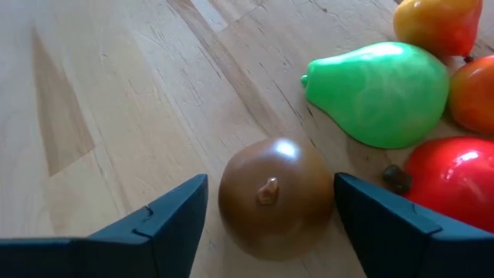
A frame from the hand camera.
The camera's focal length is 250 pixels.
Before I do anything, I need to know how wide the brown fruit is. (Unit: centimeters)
4.4
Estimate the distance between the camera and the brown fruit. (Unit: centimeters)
8.7
